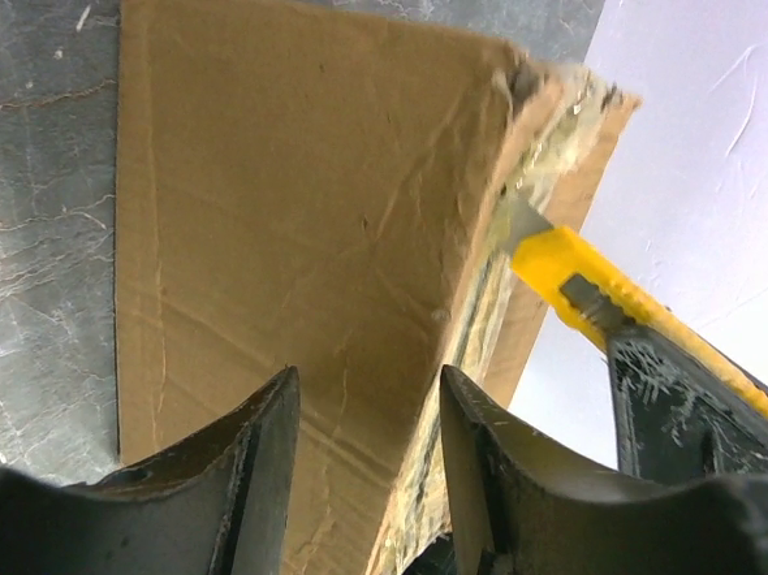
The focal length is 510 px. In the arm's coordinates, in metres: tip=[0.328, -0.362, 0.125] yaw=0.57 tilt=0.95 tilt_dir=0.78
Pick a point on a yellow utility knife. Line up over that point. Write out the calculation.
Yellow utility knife: at (594, 298)
Going straight down, the gripper lands at: (367, 380)
Offset right in the picture ~ 0.054 m
Offset up in the picture ~ 0.016 m
Picture right, in the arm's axes = (cos(yaw), sin(yaw)) = (cos(0.57), sin(0.57)) = (0.842, 0.540)
Picture up, in the arm's axes = (-sin(yaw), cos(yaw)) = (-0.540, 0.842)
Move = offset right * picture right + offset up * picture up = 0.054 * (0.842, 0.540) + 0.016 * (-0.540, 0.842) = (0.037, 0.043) m
Target = tip + move = (0.328, -0.362) + (0.037, 0.043) = (0.365, -0.319) m
Length of the move = sqrt(0.037**2 + 0.043**2) = 0.057 m
Lined up before moving (within 0.02 m)? 0.057 >= 0.02, so no
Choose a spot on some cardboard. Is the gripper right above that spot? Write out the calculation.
Cardboard: at (319, 159)
Going straight down, the gripper lands at: (367, 380)
Offset right in the picture ~ 0.011 m, ignoring height (the point only appears left of the landing spot because of the viewpoint)
Offset up in the picture ~ 0.058 m
Picture right, in the arm's axes = (cos(yaw), sin(yaw)) = (cos(0.57), sin(0.57)) = (0.842, 0.540)
Picture up, in the arm's axes = (-sin(yaw), cos(yaw)) = (-0.540, 0.842)
Move = offset right * picture right + offset up * picture up = 0.011 * (0.842, 0.540) + 0.058 * (-0.540, 0.842) = (-0.022, 0.055) m
Target = tip + move = (0.328, -0.362) + (-0.022, 0.055) = (0.306, -0.307) m
Length of the move = sqrt((-0.022)**2 + 0.055**2) = 0.059 m
Lined up (within 0.02 m)? 0.059 >= 0.02, so no
